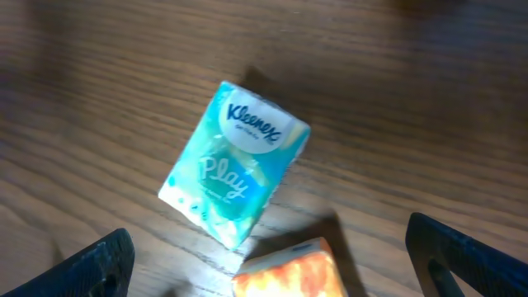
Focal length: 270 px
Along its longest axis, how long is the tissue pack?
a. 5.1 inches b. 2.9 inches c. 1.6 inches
b. 2.9 inches
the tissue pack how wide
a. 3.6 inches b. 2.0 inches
b. 2.0 inches
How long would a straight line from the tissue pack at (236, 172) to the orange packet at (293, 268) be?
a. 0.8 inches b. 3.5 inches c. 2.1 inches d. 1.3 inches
c. 2.1 inches
